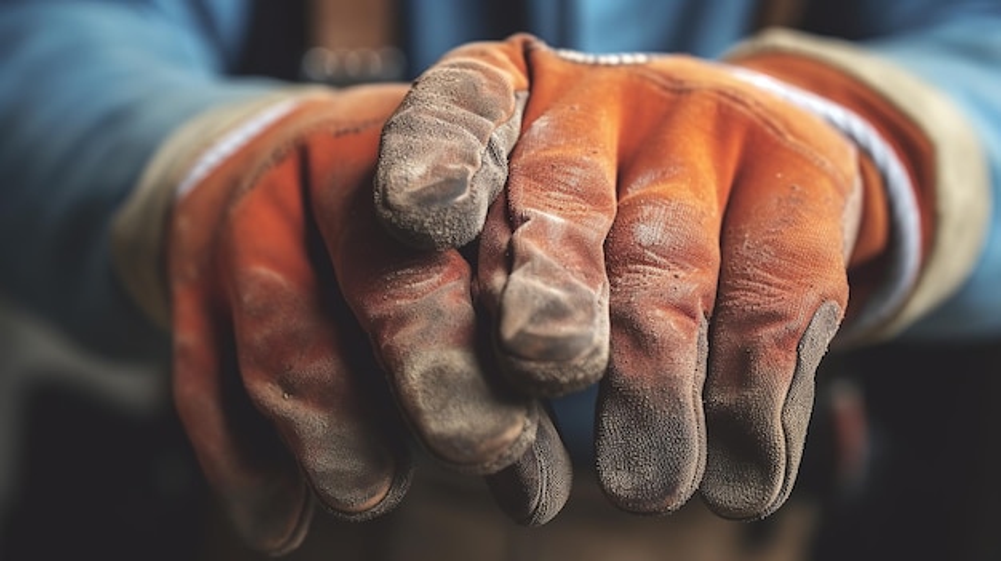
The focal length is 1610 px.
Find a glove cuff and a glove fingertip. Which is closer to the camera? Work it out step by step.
Glove cuff: at (923, 162), depth ≈ 54.9 cm
Glove fingertip: at (534, 480), depth ≈ 44.0 cm
Comparison: 44.0 < 54.9
Answer: glove fingertip
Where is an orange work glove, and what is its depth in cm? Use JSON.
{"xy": [654, 246], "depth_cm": 44.9}
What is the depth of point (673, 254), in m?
0.45
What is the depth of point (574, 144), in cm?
46.2
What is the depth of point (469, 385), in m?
0.42
